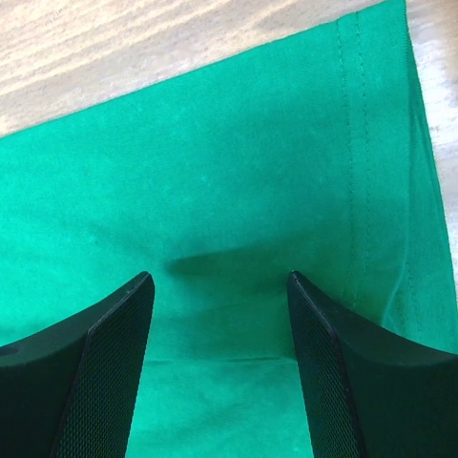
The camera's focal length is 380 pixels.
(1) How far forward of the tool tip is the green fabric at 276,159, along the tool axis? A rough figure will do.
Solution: 31 mm.
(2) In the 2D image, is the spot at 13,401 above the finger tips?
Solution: No.
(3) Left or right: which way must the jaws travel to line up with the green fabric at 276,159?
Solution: Right.
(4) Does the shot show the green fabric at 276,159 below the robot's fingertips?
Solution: No.
